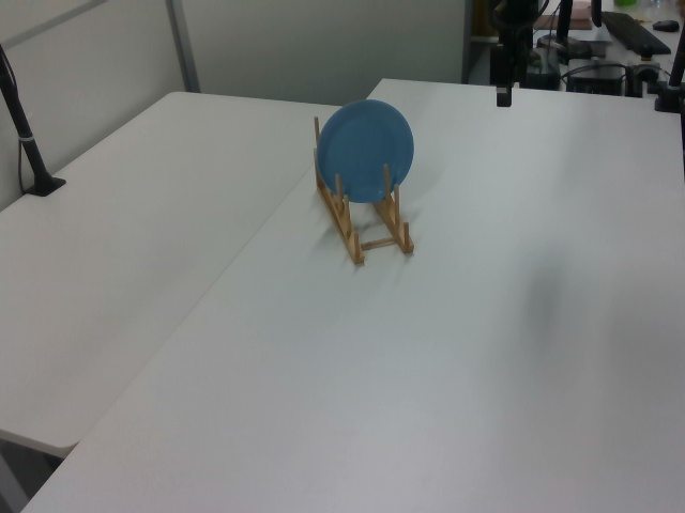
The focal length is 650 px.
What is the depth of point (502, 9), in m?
0.936
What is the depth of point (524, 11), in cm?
93.2
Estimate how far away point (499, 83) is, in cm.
96.7
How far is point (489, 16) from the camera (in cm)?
96.2
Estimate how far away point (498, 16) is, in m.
0.946
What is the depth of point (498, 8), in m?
0.938
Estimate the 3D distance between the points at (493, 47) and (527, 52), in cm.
11.1
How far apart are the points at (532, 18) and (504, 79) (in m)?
0.093
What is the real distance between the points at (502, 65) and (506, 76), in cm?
1.7
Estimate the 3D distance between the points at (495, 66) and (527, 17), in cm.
8.0
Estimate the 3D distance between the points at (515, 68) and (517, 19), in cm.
7.2
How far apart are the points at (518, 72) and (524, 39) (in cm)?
8.0
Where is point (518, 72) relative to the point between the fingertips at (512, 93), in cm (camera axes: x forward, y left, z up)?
1.9, -1.5, 4.0
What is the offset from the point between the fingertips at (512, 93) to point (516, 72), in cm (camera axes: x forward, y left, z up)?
2.1, -1.2, 4.0
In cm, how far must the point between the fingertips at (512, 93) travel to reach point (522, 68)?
5.0
